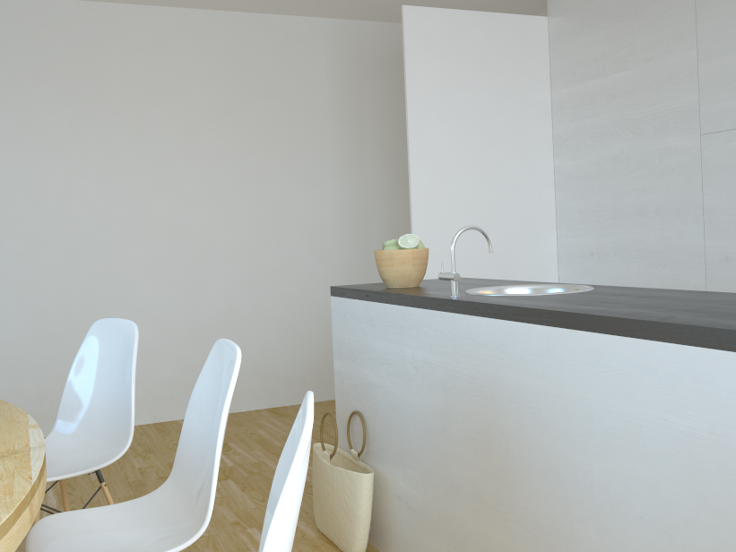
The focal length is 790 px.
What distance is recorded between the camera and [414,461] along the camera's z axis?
262cm

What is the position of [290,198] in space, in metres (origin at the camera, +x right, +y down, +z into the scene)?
(-0.54, -0.54, 5.48)

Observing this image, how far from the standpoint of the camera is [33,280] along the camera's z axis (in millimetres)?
4822

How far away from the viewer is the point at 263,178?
5.40 meters

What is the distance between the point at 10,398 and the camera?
4.79 metres

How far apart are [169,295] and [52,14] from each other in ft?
6.21

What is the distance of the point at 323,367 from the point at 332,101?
188 cm

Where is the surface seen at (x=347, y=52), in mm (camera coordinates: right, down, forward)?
(-148, -1600, 5623)

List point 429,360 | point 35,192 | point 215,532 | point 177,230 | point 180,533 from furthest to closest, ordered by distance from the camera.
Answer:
1. point 177,230
2. point 35,192
3. point 215,532
4. point 429,360
5. point 180,533

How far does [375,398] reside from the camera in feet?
9.44

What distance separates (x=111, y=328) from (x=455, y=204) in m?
2.27

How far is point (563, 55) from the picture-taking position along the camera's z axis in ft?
15.0

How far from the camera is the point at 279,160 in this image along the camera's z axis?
214 inches

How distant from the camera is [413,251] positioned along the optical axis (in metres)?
2.89

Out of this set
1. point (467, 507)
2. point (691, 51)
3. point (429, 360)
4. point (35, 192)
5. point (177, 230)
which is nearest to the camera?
point (467, 507)

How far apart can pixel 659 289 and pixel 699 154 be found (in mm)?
1667

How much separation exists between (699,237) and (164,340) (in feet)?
10.7

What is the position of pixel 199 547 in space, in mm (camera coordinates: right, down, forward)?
(-638, 1024, 3024)

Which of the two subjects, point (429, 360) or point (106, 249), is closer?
point (429, 360)

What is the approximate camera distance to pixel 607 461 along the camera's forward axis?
5.76 ft

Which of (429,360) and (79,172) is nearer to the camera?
(429,360)

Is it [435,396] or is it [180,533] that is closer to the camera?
[180,533]

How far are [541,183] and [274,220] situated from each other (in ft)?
6.01
